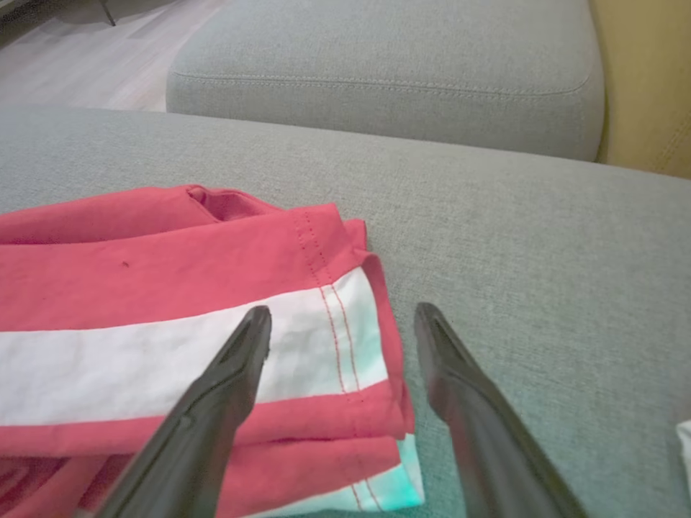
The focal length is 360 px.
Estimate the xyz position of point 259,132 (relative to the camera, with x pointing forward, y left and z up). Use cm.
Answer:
(29.3, 6.9, 10.1)

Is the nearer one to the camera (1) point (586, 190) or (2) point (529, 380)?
(2) point (529, 380)

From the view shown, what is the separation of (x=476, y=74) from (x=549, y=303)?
1.014ft

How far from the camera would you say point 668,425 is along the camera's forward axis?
0.406 feet

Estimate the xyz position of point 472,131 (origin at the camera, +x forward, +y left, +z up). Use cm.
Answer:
(39.4, -13.6, 13.6)

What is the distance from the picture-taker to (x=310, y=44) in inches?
17.11

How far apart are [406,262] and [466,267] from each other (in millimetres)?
30

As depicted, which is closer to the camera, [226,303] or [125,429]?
[125,429]

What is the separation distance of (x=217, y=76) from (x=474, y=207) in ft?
1.297

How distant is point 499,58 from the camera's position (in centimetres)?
38.7

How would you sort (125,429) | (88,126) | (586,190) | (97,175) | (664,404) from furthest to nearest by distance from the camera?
(88,126) > (97,175) > (586,190) > (664,404) > (125,429)

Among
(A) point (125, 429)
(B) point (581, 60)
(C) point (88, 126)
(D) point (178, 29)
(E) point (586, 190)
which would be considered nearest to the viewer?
(A) point (125, 429)

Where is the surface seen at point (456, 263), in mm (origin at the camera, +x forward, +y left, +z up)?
(179, -56, -3)

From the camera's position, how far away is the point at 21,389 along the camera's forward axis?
10.8 centimetres

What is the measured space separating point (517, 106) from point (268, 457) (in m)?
0.403

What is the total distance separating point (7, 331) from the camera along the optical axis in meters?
0.122

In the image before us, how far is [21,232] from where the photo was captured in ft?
0.516

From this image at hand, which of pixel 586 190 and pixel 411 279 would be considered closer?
pixel 411 279

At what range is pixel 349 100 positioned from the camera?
0.415 metres

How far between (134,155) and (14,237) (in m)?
0.142

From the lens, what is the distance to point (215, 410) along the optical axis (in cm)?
7.0

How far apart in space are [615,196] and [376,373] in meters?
0.189

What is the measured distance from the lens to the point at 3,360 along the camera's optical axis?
0.114 metres
